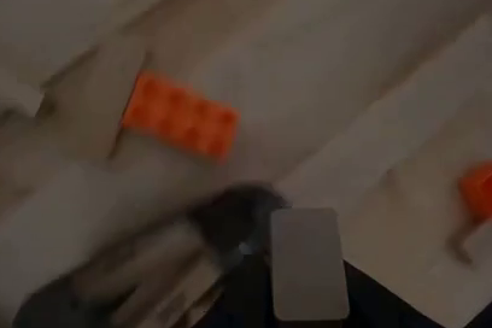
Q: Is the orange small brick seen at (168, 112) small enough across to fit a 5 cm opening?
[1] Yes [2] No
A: 1
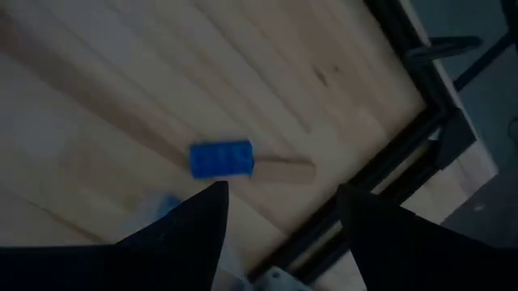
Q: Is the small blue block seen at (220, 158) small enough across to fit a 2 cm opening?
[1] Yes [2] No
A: 2
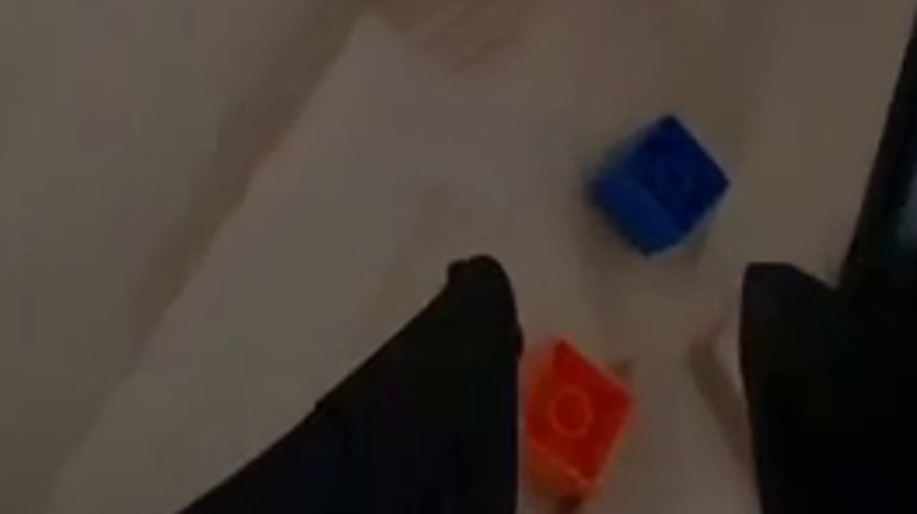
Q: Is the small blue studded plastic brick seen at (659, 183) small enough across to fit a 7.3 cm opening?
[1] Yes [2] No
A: 1
